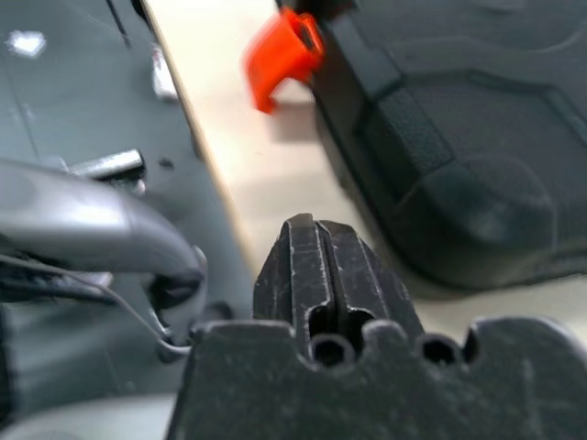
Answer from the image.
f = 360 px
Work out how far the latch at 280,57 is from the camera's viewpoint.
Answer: ~168 mm
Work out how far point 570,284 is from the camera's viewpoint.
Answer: ~149 mm
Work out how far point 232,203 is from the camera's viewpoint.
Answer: ~161 mm
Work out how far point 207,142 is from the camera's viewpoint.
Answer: ~176 mm
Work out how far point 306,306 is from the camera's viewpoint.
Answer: ~61 mm
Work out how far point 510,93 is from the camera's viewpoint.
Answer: ~140 mm
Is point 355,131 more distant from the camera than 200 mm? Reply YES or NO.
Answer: NO
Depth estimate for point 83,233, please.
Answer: ~378 mm
